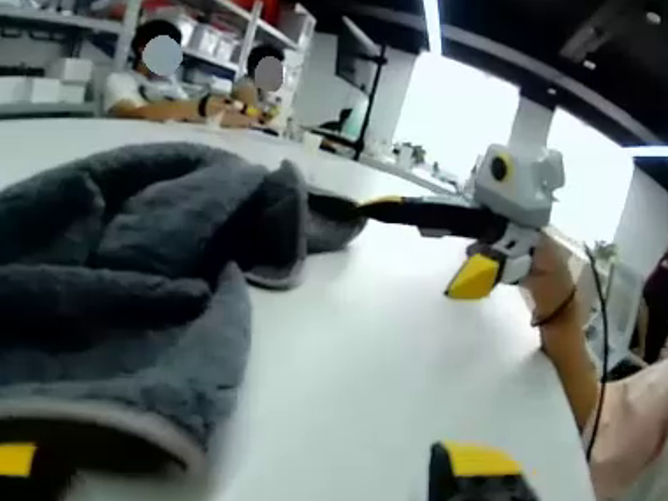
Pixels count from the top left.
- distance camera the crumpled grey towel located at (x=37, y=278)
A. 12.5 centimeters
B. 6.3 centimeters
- A
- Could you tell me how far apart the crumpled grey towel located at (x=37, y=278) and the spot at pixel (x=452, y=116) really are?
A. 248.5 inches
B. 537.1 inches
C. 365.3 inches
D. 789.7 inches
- A
